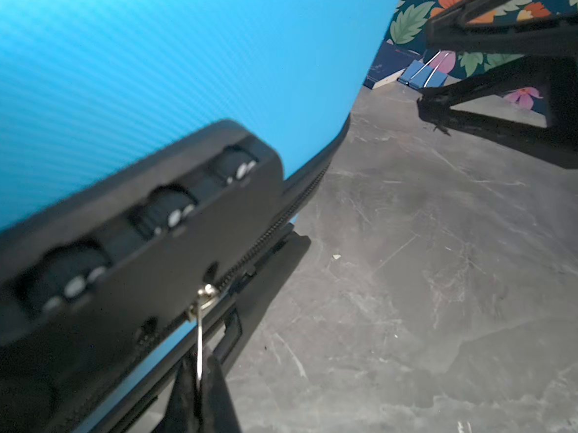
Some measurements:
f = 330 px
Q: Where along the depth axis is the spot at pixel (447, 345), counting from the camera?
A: I'd estimate 0.256 m.
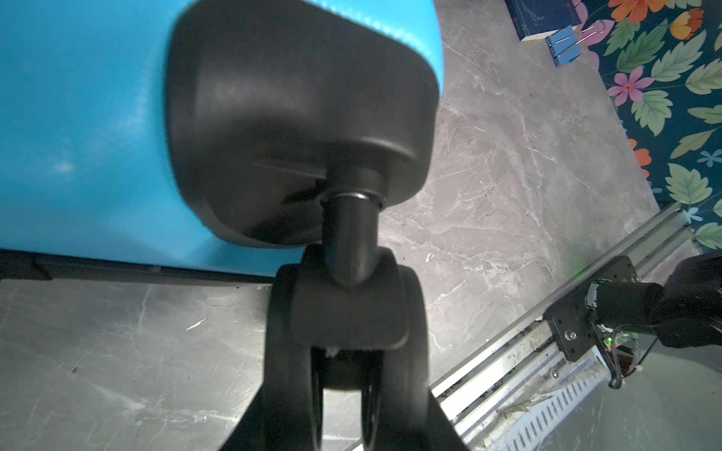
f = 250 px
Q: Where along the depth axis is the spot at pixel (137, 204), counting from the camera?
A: I'd estimate 0.062 m.
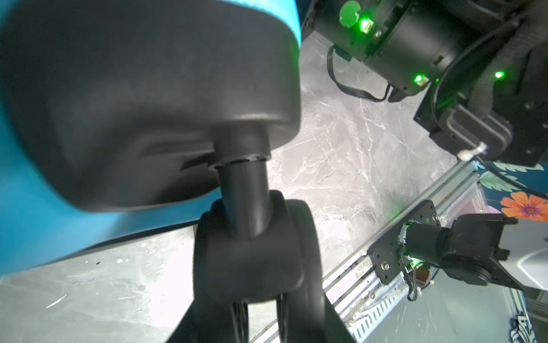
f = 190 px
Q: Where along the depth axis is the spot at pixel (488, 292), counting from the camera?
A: I'd estimate 0.486 m.
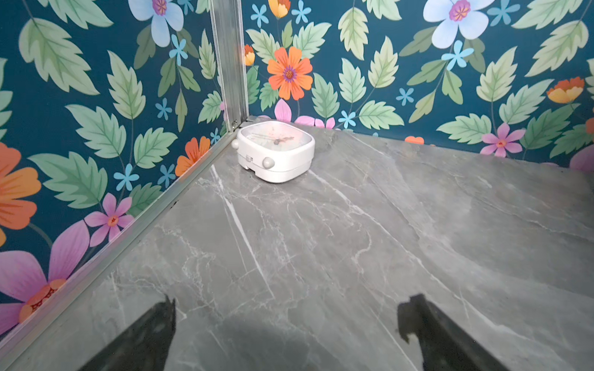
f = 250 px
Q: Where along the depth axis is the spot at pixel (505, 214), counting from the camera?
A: I'd estimate 0.294 m.
